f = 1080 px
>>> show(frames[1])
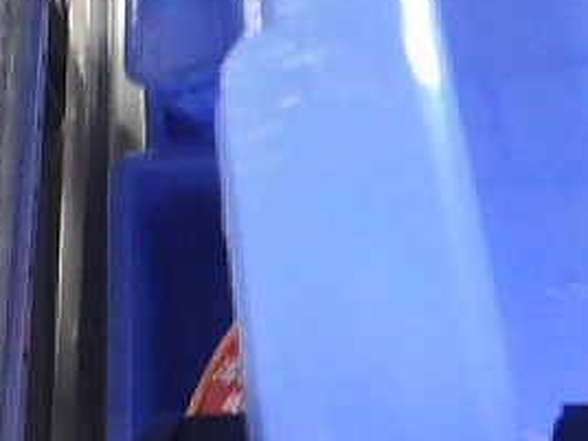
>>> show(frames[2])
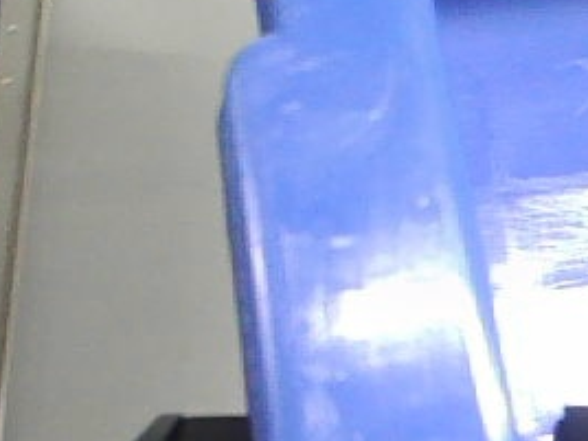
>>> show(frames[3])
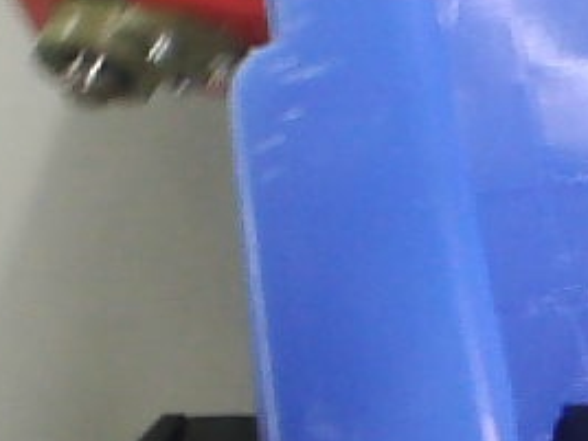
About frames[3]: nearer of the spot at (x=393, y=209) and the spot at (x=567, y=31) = spot at (x=393, y=209)
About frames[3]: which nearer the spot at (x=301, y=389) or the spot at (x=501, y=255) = spot at (x=301, y=389)
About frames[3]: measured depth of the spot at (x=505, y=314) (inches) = 11
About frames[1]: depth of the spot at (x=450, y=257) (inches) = 4
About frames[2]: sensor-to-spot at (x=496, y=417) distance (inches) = 4
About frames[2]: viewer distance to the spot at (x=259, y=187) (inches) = 4
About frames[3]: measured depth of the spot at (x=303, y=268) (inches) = 4
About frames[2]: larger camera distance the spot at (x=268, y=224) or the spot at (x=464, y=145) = spot at (x=464, y=145)
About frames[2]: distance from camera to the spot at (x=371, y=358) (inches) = 4
